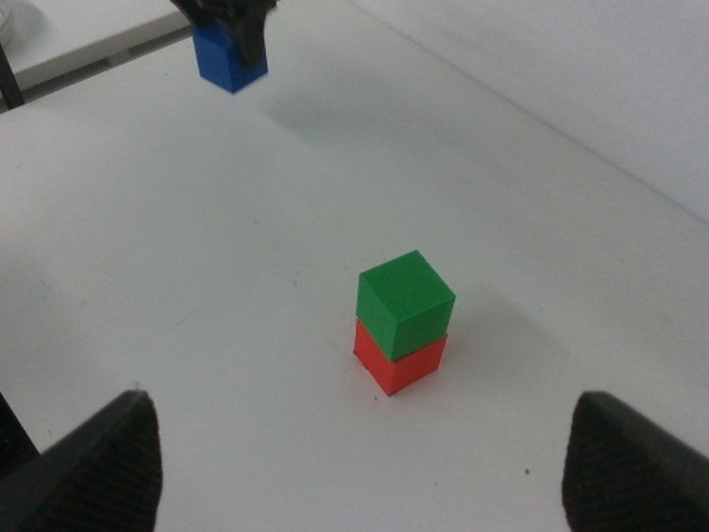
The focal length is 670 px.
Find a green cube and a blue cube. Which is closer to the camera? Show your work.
Green cube: at (406, 297), depth ≈ 46.9 cm
Blue cube: at (223, 68), depth ≈ 64.8 cm
Depths: 46.9 < 64.8
Answer: green cube
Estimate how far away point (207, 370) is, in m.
0.539
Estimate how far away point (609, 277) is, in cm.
61.5
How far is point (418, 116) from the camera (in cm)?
74.4
